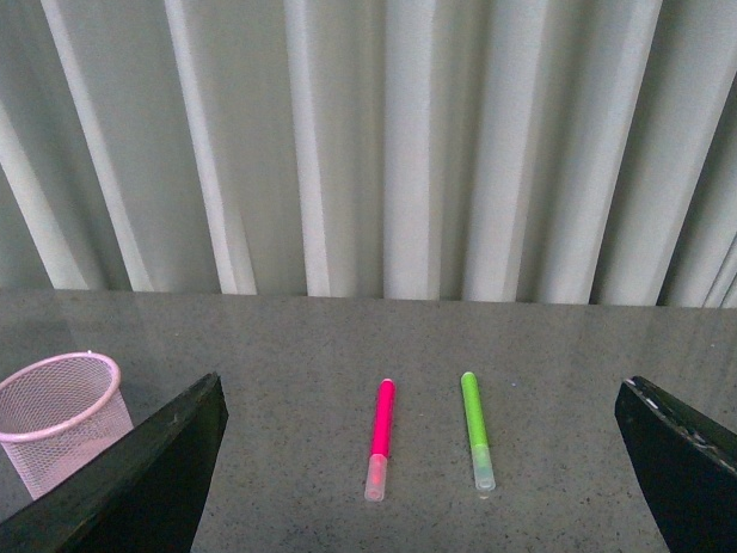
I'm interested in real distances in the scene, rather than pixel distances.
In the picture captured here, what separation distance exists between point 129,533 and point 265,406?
1.382ft

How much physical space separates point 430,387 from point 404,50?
1.168 feet

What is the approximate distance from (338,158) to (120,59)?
26.5 cm

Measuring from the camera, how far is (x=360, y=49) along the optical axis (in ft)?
1.760

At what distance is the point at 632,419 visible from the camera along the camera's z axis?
9.3 centimetres

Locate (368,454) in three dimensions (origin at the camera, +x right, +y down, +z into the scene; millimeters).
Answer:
(0, 157, 417)

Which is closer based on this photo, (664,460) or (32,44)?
(664,460)

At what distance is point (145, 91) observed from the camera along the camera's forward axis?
56.3 cm

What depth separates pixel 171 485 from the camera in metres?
0.079

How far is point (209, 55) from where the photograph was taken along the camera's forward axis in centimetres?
51.0

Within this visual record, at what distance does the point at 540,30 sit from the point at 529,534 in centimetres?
45.4

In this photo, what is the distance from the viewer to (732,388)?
1.596 feet

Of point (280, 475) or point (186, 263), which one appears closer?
point (280, 475)

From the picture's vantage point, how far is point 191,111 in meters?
0.529

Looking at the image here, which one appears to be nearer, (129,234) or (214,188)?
(214,188)

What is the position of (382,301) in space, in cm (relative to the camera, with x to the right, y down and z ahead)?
(2.0, 3.4, 65.1)

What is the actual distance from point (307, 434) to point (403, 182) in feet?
1.021

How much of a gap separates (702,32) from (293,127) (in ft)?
1.462

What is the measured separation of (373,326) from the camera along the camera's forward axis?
1.961 ft

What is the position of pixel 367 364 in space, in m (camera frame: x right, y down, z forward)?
(-0.001, 0.098, 0.528)

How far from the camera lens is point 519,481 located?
15.23 inches

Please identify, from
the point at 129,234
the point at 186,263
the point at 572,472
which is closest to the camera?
the point at 572,472

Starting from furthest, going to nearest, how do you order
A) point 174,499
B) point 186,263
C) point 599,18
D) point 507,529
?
point 186,263 > point 599,18 > point 507,529 > point 174,499
